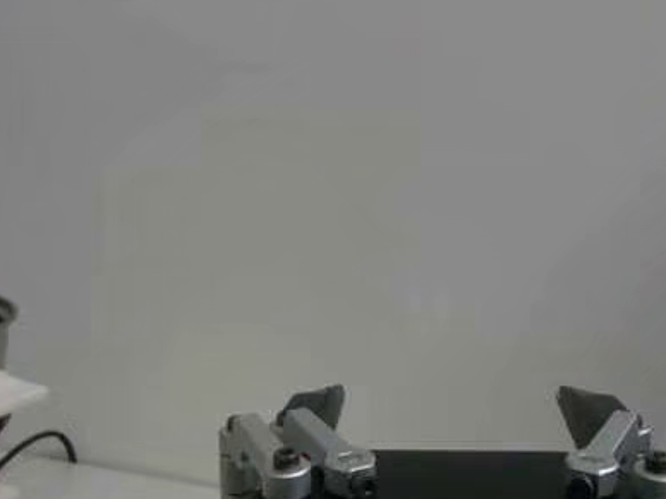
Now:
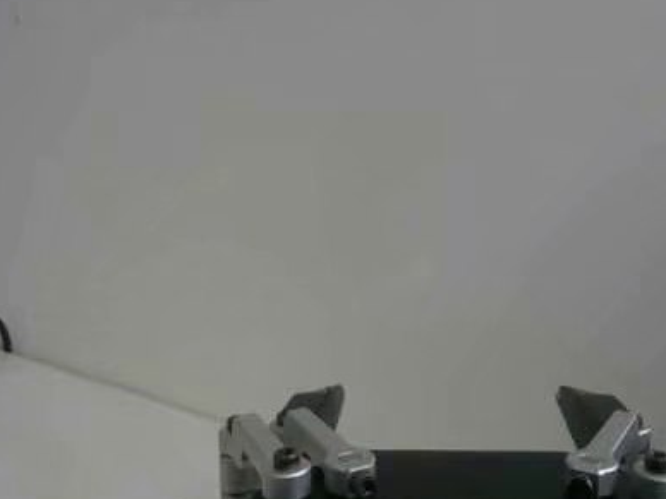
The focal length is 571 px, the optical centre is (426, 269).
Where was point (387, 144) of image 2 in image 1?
[385, 228]
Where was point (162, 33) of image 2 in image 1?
[171, 158]
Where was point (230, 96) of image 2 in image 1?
[240, 205]
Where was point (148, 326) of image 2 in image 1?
[196, 420]
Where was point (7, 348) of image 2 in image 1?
[72, 459]
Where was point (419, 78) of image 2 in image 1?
[405, 166]
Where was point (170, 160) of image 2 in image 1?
[195, 269]
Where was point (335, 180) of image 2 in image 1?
[344, 266]
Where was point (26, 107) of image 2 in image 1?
[60, 241]
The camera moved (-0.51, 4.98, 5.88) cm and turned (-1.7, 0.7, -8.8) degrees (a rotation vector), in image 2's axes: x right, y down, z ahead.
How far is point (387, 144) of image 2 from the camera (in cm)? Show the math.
In image 1: (385, 228)
Lens distortion: small
Without the rotation = (385, 228) rotated by (1.7, -0.7, 8.8) degrees = (386, 205)
Shift in y = 205 - 144 = 61 px
Pixels from centre = 205 - 269 = -64 px
Depth = (focal length × move down - pixels from centre × move ahead) / shift = (571 × 4.98 - (-64) × 5.88) / 61 = (2843.58 - (-376.32)) / 61 = 3219.9 / 61 = 52.8 cm
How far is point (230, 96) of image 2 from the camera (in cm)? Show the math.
In image 1: (240, 205)
Lens distortion: small
Without the rotation = (240, 205) rotated by (1.7, -0.7, 8.8) degrees = (245, 159)
Shift in y = 159 - 96 = 63 px
Pixels from centre = 159 - 269 = -110 px
Depth = (focal length × move down - pixels from centre × move ahead) / shift = (571 × 4.98 - (-110) × 5.88) / 63 = (2843.58 - (-646.8)) / 63 = 3490.38 / 63 = 55.4 cm
